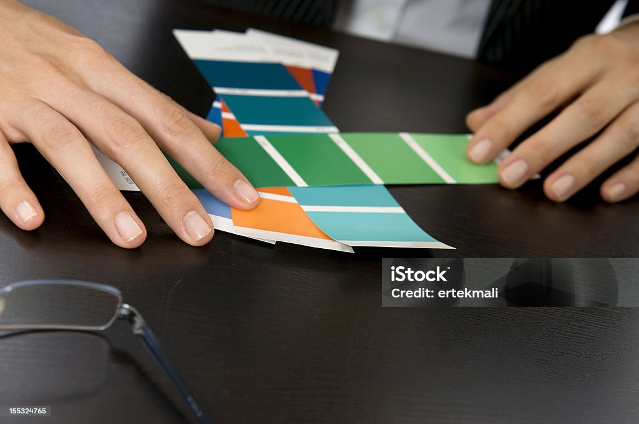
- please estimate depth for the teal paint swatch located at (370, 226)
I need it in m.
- approximately 0.412 metres
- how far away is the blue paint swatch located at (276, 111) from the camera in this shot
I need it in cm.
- approximately 48.5 centimetres
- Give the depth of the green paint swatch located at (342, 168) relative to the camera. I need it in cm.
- approximately 44.7 centimetres
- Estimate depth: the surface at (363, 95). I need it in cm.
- approximately 51.3 centimetres
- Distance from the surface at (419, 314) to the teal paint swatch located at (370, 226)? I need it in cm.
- approximately 5.1 centimetres
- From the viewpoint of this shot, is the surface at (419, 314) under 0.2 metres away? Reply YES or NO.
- NO
